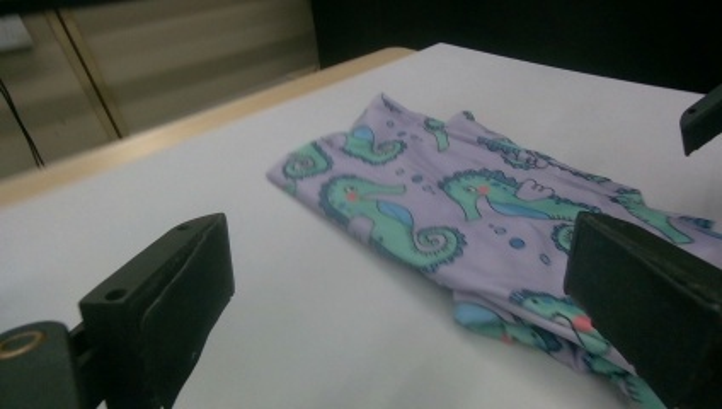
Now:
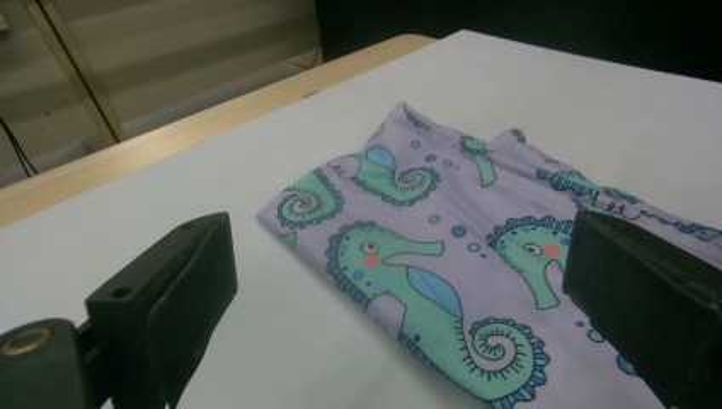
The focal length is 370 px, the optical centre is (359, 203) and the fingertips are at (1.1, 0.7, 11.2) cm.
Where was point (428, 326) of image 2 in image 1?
[389, 232]
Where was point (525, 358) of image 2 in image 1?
[451, 244]
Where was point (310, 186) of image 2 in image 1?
[307, 153]
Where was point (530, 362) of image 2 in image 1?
[454, 245]
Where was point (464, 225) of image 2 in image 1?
[421, 175]
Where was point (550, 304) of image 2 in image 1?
[475, 217]
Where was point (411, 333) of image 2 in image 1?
[377, 236]
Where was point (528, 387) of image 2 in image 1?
[450, 257]
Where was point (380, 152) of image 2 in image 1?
[363, 131]
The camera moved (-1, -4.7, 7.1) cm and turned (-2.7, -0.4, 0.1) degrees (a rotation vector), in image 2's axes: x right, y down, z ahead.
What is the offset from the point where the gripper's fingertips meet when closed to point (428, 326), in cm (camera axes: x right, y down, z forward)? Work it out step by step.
Same point in image 1: (389, 232)
Lens distortion: small
Without the rotation = (389, 232) rotated by (2.7, 0.4, -0.1) degrees = (392, 214)
Disparity in y = 214 - 326 = -112 px
Pixels from centre = 214 - 203 = 11 px
Depth = (focal length * move down - pixels from centre * move ahead) / disparity = (370 * (-4.7) - 11 * 7.1) / (-112) = (-1739 - 78.1) / (-112) = -1817.1 / (-112) = 16.2 cm
Right of the camera = (x - centre x) * depth / focal length = (428 - 359) * 16.2 / 370 = 3.0 cm
Down from the camera = (y - centre y) * depth / focal length = (326 - 203) * 16.2 / 370 = 5.4 cm
From the fingertips = (right, down, depth) - fingertips = (3.0, 5.4, 16.2) - (1.1, 0.7, 11.2) = (1.9, 4.7, 5.0) cm
Between the fingers? no
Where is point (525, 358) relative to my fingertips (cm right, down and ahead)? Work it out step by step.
Same point in image 1: (451, 244)
Lens distortion: small
Without the rotation = (451, 244) rotated by (2.7, 0.4, -0.1) degrees = (453, 226)
Disparity in y = 226 - 358 = -132 px
Pixels from centre = 226 - 203 = 23 px
Depth = (focal length * move down - pixels from centre * move ahead) / disparity = (370 * (-4.7) - 23 * 7.1) / (-132) = (-1739 - 163.3) / (-132) = -1902.3 / (-132) = 14.4 cm
Right of the camera = (x - centre x) * depth / focal length = (525 - 359) * 14.4 / 370 = 6.5 cm
Down from the camera = (y - centre y) * depth / focal length = (358 - 203) * 14.4 / 370 = 6.0 cm
From the fingertips = (right, down, depth) - fingertips = (6.5, 6.0, 14.4) - (1.1, 0.7, 11.2) = (5.4, 5.3, 3.2) cm
Between the fingers? no
